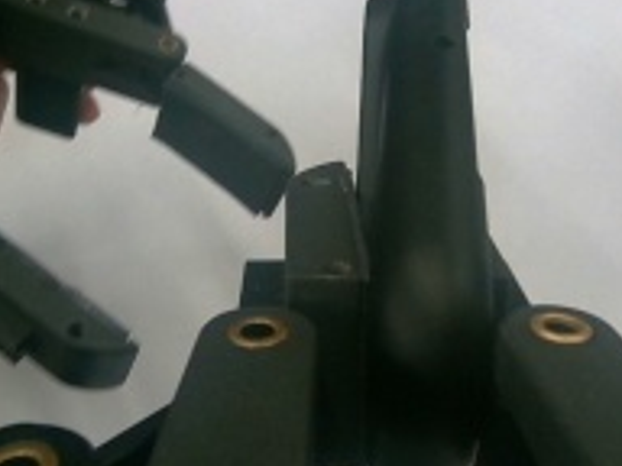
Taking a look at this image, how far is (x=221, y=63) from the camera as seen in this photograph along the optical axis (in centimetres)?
38.5

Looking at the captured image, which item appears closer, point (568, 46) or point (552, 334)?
point (552, 334)

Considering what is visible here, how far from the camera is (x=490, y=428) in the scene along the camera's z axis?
79 millimetres

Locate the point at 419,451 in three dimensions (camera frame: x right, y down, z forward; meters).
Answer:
(0.012, 0.025, 0.081)

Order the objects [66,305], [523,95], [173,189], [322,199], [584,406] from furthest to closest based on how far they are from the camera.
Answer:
[173,189], [523,95], [66,305], [322,199], [584,406]

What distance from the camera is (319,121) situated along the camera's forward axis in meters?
0.333

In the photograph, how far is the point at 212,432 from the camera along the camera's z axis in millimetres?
61

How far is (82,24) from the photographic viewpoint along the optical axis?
0.173m

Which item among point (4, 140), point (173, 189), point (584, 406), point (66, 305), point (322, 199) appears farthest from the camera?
point (4, 140)

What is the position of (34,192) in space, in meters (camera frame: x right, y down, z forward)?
(-0.152, -0.022, 0.387)

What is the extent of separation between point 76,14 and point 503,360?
146 mm

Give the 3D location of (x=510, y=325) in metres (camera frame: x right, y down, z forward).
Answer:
(0.021, 0.010, 0.075)

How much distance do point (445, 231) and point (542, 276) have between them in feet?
0.601

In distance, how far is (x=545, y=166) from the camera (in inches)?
10.81

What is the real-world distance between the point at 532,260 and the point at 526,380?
0.650 ft

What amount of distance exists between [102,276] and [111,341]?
0.206 m

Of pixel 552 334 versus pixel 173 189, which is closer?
pixel 552 334

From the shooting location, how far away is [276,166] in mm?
182

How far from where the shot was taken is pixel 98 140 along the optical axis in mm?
389

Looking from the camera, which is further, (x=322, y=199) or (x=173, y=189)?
(x=173, y=189)

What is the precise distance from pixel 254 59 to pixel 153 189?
88 millimetres

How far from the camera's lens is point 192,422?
2.43 inches
